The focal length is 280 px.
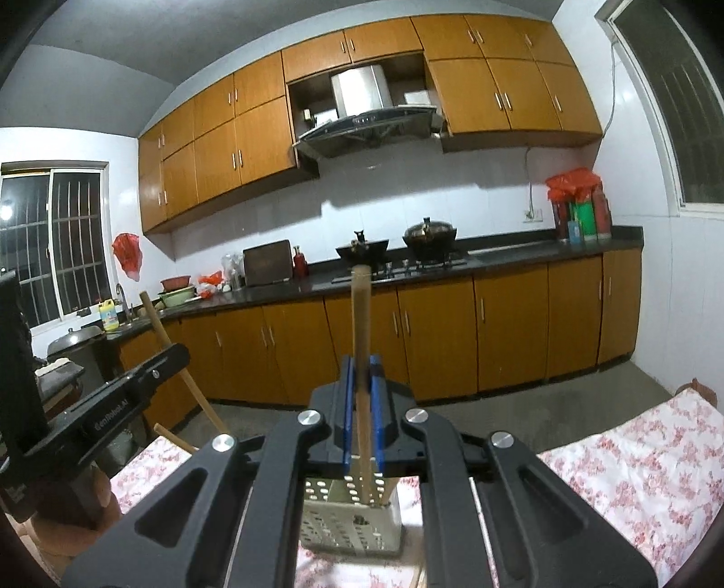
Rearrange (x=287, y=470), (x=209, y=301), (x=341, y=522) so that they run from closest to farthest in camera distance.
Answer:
1. (x=287, y=470)
2. (x=341, y=522)
3. (x=209, y=301)

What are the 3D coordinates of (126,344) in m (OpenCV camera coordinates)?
(-1.407, 0.300, 1.214)

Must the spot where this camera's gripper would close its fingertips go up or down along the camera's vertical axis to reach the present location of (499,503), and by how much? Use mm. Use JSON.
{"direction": "down", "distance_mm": 16}

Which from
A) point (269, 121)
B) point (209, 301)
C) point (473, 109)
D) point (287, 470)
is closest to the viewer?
point (287, 470)

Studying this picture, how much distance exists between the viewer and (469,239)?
173.0 cm

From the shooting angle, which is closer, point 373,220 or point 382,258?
point 382,258

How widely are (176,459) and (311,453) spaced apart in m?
0.59

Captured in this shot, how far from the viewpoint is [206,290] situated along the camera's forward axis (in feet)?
6.68

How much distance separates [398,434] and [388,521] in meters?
0.20

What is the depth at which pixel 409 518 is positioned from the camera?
0.28m

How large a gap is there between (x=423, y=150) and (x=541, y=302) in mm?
1230

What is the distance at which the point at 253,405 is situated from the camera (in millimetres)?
1772

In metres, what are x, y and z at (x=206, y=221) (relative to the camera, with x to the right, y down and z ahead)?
(-1.357, -0.646, 2.130)

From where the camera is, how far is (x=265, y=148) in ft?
4.94

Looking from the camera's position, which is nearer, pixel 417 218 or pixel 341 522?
pixel 341 522

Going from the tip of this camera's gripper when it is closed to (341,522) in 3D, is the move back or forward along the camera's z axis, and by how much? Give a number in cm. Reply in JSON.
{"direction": "forward", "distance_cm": 7.2}

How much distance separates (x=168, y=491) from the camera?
4.3cm

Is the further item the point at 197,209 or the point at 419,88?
the point at 197,209

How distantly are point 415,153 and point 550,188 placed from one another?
0.99 metres

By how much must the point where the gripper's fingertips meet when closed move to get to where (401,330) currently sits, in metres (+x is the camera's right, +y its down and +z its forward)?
(0.205, 0.144, 1.259)

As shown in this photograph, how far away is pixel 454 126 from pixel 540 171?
0.79m

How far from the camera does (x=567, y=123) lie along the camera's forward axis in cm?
109.5

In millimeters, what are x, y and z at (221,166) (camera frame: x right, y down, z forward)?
(-947, -879, 1590)

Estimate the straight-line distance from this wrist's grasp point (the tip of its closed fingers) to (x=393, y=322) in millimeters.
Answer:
1271

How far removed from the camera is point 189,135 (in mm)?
1585

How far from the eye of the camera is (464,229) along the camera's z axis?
1.74 m

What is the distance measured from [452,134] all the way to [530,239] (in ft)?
2.94
